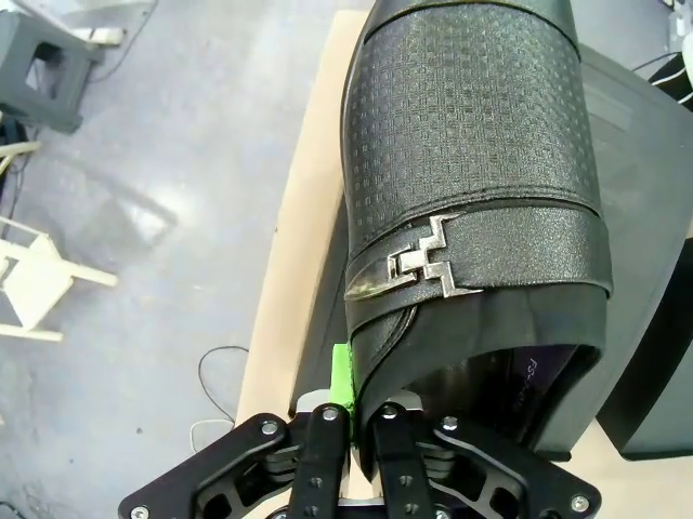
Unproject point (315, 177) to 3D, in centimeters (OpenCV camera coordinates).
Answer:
(-2.2, -6.2, 27.5)

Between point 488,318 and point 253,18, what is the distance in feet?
4.372

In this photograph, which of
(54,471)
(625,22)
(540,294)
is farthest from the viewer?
(54,471)

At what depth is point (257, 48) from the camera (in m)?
1.095

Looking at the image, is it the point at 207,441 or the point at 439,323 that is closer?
the point at 439,323

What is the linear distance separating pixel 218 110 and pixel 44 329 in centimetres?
103.4

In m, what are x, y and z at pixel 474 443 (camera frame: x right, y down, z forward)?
(0.034, 0.048, 0.092)

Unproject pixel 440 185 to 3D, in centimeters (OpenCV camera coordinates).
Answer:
(2.5, -2.1, 9.9)

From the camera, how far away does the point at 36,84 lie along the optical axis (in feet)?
3.516

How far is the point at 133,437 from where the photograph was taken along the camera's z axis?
1.230 m

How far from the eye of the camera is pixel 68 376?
3.972 feet

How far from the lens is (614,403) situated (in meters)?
0.270

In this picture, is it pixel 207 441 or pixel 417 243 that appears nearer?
pixel 417 243

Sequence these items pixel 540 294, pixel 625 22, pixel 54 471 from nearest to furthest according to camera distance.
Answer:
pixel 540 294 → pixel 625 22 → pixel 54 471

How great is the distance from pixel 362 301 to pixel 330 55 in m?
0.227

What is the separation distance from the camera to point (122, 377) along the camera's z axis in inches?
47.41

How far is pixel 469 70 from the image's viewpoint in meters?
0.097

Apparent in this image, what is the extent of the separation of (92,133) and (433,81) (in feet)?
4.685

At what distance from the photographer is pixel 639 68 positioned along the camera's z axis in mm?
1091

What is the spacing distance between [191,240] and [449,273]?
117.7cm

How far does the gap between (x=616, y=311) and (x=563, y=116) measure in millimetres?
160

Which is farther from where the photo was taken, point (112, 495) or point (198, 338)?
point (112, 495)

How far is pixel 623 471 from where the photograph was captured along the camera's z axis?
304 millimetres
